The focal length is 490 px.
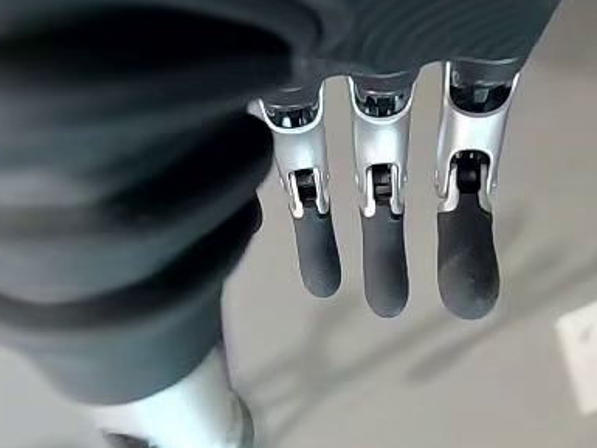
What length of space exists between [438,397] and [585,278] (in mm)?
261

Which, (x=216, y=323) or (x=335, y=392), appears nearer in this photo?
(x=216, y=323)

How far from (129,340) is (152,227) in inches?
1.56

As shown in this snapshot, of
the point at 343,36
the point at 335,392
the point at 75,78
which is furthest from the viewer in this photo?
the point at 335,392

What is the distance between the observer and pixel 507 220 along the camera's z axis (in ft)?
2.01

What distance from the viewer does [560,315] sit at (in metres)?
0.65

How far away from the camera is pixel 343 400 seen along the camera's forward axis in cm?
59.8

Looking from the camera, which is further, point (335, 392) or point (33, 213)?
point (335, 392)

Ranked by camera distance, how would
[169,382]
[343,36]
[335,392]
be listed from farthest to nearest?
1. [335,392]
2. [169,382]
3. [343,36]

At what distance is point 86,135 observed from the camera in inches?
2.34

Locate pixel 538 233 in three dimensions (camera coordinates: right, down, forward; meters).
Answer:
(0.316, 0.012, 0.625)

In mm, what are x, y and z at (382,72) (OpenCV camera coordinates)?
(16, -28, 91)

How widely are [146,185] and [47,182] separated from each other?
14 millimetres

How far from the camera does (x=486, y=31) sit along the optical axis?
92 millimetres

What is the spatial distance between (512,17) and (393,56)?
25 millimetres

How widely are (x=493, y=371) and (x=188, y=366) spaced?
23.90 inches

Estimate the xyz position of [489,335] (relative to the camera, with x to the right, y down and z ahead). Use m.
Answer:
(0.250, 0.146, 0.624)

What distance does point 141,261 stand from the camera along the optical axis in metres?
0.08

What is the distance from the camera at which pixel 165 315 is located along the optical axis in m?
0.10

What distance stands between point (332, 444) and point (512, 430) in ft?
0.84

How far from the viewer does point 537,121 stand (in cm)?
60.2

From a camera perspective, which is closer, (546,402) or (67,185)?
(67,185)

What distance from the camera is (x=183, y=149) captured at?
0.230 feet
